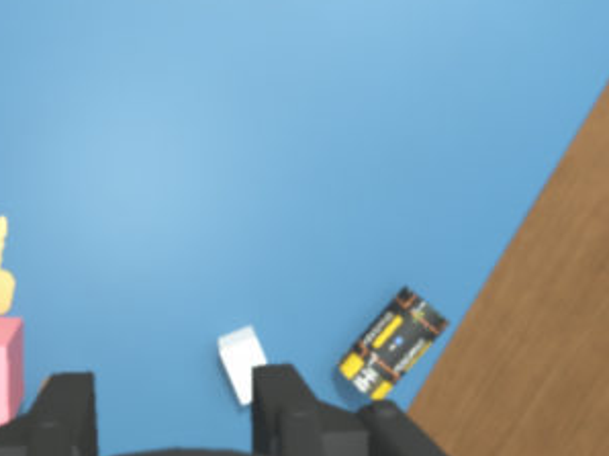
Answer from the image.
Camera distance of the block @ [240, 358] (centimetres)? Depth: 45.6 cm.
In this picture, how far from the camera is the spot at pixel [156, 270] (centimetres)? 45.9 cm or so.
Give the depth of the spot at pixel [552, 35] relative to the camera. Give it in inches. Close to 18.5 in.
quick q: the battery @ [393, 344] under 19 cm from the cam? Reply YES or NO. NO.
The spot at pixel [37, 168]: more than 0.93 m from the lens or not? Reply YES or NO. NO.
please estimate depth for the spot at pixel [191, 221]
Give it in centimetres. Maybe 45.7 cm.
